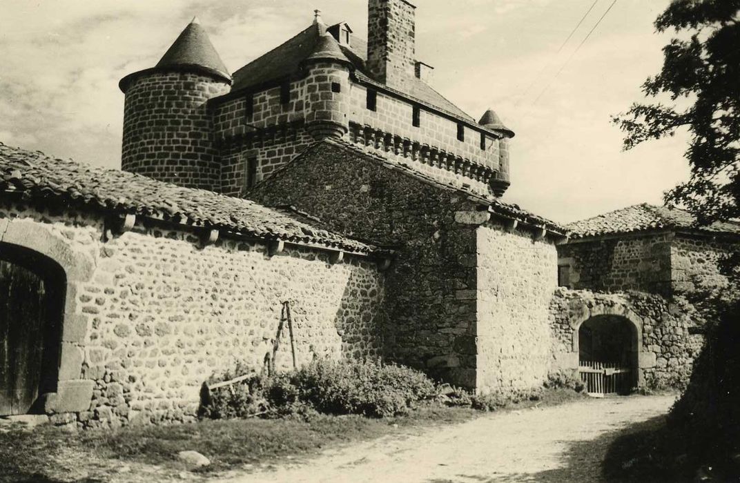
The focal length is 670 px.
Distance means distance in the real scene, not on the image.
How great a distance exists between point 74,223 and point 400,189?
7220 mm

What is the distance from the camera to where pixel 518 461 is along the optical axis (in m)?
8.49

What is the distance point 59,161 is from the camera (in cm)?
1108

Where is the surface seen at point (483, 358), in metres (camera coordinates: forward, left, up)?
(13.52, -2.28, -2.35)

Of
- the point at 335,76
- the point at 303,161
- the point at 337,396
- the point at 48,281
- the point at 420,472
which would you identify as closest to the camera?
the point at 420,472

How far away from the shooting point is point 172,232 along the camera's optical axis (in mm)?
10633

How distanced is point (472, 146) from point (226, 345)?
16.4 m

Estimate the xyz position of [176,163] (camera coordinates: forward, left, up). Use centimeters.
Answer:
(2288, 658, 266)

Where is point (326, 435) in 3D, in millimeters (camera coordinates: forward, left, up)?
(9773, 626, -2820)

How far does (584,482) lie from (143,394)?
629cm

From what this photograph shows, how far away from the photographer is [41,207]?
357 inches

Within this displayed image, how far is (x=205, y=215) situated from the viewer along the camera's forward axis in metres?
10.9

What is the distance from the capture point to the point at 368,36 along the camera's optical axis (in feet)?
76.9

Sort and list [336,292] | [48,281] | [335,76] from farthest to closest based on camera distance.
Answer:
[335,76] → [336,292] → [48,281]

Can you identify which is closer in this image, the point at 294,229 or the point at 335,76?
the point at 294,229

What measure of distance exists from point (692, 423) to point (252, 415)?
637 cm

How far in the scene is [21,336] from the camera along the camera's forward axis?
923 centimetres

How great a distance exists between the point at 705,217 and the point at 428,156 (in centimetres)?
1455

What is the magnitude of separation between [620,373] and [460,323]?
6.60 metres

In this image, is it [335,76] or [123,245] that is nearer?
[123,245]

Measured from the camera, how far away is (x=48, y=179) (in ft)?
29.8

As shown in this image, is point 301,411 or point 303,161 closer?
point 301,411

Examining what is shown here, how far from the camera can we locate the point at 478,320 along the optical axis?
13.4 m
